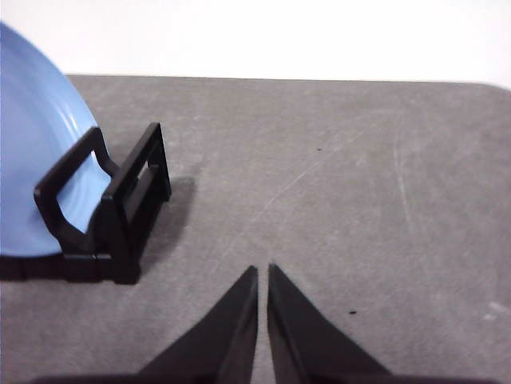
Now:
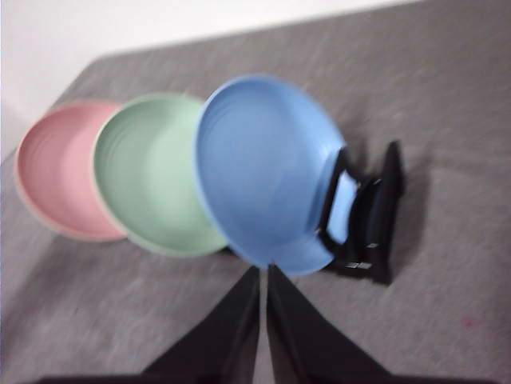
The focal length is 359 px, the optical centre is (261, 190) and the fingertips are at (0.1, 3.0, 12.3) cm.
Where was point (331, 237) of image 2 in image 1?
[60, 214]
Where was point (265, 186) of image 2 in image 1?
out of view
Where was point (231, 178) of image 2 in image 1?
out of view
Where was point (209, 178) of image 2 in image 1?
out of view
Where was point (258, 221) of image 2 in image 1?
out of view
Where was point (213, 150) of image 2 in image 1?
out of view
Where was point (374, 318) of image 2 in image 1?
[108, 322]
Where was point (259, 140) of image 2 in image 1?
out of view
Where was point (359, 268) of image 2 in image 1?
[95, 259]
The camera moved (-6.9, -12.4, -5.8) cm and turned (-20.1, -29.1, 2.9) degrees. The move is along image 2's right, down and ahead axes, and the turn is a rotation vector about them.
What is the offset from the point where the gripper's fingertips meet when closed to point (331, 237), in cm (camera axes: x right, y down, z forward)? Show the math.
In image 1: (60, 214)
Lens distortion: small
Without the rotation = (60, 214) rotated by (20.1, 29.1, -2.9) degrees = (257, 93)
Shift in y = 93 − 237 = -144 px
Pixels from centre = 93 − 190 = -97 px
Depth = (focal length × move down − pixels from centre × move ahead) / shift = (359 × (-12.4) − (-97) × (-5.8)) / (-144) = (-4451.6 − 562.6) / (-144) = -5014.2 / (-144) = 34.8 cm
Right of the camera = (x − centre x) × depth / focal length = (331 − 261) × 34.8 / 359 = 6.8 cm
Down from the camera = (y − centre y) × depth / focal length = (237 − 190) × 34.8 / 359 = 4.6 cm
From the fingertips = (right, down, depth) − fingertips = (6.8, 4.6, 34.8) − (0.1, 3.0, 12.3) = (6.7, 1.6, 22.5) cm
Between the fingers? no
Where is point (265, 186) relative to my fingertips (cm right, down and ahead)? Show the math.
In image 1: out of view, so can't triangulate
Estimated depth ≈ 36.9 cm
Right of the camera = (x − centre x) × depth / focal length = (265 − 261) × 36.9 / 359 = 0.4 cm
Down from the camera = (y − centre y) × depth / focal length = (186 − 190) × 36.9 / 359 = -0.4 cm
From the fingertips = (right, down, depth) − fingertips = (0.4, -0.4, 36.9) − (0.1, 3.0, 12.3) = (0.3, -3.4, 24.6) cm
Between the fingers? no
